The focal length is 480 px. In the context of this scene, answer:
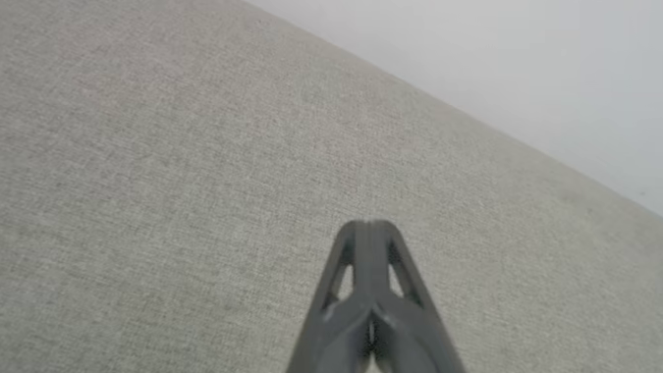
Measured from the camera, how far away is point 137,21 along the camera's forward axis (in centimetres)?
29.7

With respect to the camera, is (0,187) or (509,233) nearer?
(0,187)

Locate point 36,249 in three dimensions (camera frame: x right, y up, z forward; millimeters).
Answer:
(-104, -22, 177)

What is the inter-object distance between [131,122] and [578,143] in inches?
24.06

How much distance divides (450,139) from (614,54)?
354 mm

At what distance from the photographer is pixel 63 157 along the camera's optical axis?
0.679 feet

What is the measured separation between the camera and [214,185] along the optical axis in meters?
0.23

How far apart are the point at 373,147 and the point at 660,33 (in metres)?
0.47

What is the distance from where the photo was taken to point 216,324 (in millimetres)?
188

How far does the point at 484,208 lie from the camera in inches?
12.34

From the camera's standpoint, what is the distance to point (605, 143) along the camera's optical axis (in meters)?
0.65

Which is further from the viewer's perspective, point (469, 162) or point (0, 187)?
point (469, 162)

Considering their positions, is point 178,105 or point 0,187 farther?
point 178,105

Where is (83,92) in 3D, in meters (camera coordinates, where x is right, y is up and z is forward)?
(-0.120, 0.046, 0.237)

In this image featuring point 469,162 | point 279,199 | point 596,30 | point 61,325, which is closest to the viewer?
point 61,325

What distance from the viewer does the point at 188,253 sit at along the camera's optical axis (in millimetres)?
201

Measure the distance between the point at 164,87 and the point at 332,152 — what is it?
0.322ft

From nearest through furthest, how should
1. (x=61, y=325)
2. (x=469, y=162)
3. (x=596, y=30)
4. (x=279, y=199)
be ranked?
(x=61, y=325), (x=279, y=199), (x=469, y=162), (x=596, y=30)

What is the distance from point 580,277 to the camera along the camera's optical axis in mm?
305

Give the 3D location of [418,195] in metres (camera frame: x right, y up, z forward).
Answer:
(0.052, -0.005, 0.290)

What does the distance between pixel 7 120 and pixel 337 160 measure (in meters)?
0.16

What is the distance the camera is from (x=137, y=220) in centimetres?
20.1

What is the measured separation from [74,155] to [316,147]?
0.404 feet
